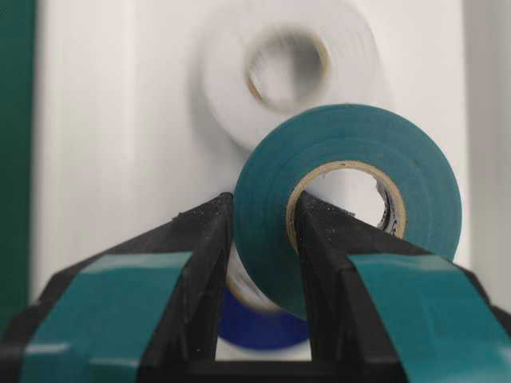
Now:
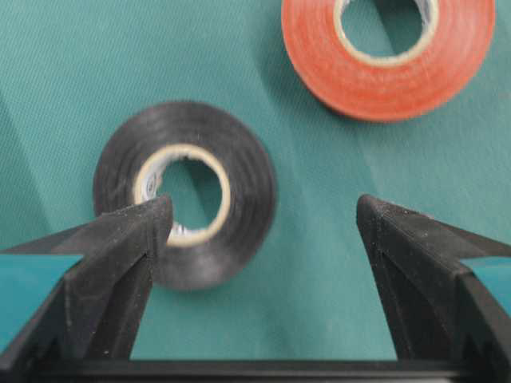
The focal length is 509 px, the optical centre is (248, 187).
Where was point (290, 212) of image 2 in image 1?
out of view
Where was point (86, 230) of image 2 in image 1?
on the gripper
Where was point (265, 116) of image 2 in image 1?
out of view
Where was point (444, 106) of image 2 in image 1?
out of view
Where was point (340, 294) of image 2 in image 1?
out of view
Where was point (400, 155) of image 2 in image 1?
out of view
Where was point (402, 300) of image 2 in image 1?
on the gripper
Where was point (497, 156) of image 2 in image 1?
out of view
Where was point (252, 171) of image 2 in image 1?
out of view
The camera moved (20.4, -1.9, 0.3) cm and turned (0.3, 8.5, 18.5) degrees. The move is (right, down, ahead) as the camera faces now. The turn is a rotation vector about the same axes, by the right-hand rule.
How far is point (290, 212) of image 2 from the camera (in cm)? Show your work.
In image 1: out of view, so can't triangulate
Depth ~ 20.4 cm
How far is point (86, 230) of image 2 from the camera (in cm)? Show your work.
In image 1: it moves with the camera, so can't triangulate
Depth ~ 12.4 cm
